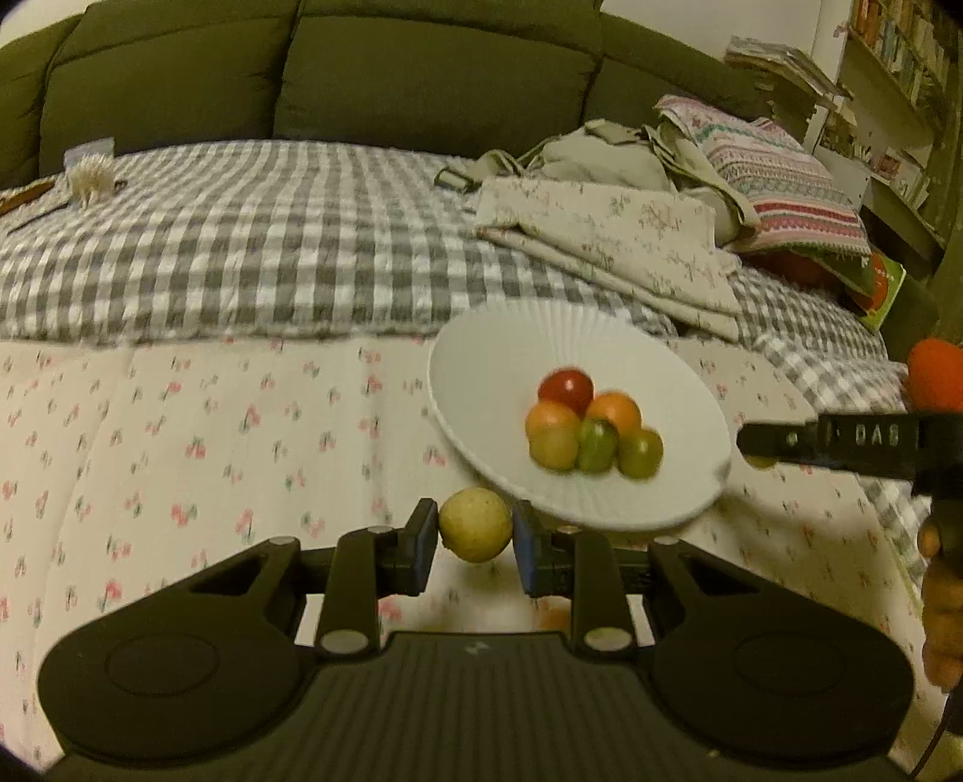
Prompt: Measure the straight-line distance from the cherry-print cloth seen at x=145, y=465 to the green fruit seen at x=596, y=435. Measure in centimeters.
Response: 27.7

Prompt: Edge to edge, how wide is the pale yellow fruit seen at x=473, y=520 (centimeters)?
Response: 2.5

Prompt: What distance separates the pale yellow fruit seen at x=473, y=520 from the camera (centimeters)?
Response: 14.5

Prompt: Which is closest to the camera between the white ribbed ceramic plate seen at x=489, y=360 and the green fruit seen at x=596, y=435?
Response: green fruit

